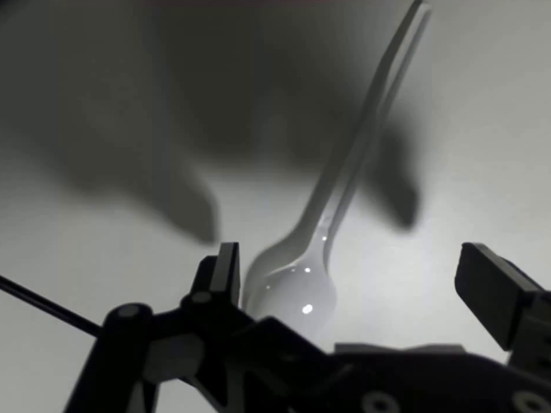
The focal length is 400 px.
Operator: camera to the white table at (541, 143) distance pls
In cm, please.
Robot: about 17.7 cm
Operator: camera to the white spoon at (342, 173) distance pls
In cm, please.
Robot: about 17.4 cm
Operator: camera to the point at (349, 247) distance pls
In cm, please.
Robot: about 18.5 cm
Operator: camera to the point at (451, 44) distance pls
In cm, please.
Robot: about 16.1 cm
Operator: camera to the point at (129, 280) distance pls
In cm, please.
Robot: about 18.2 cm
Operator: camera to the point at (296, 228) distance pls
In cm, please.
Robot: about 18.0 cm
